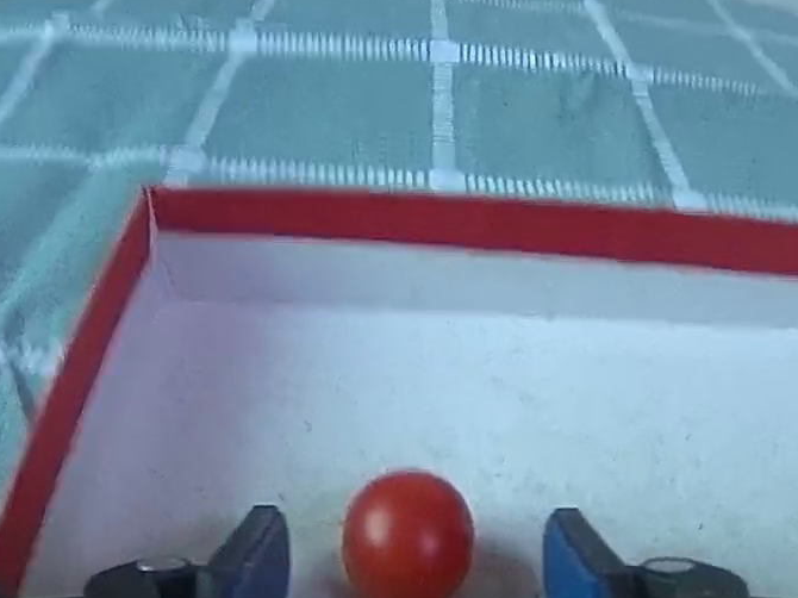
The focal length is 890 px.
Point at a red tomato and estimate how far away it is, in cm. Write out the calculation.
Location: (409, 525)
Endpoints: (357, 591), (456, 491)
Size in the image = sqrt((456 - 357)^2 + (591 - 491)^2) = 141 px
Real size: about 2.6 cm
Distance = focal length * real size / size in the image = 890 * 2.6 / 141 = 16.4 cm
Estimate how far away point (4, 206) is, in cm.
27.2
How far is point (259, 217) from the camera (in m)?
0.230
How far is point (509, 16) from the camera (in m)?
0.450
